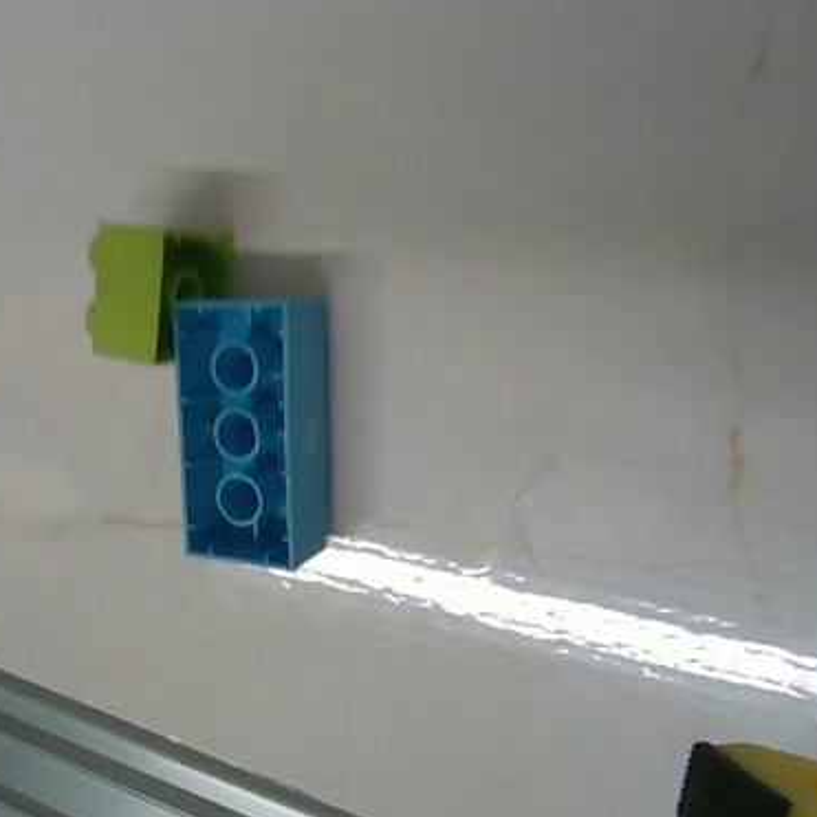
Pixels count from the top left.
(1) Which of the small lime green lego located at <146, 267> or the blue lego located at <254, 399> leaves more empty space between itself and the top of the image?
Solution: The blue lego.
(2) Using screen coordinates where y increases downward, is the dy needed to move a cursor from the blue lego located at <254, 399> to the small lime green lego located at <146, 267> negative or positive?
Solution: Negative.
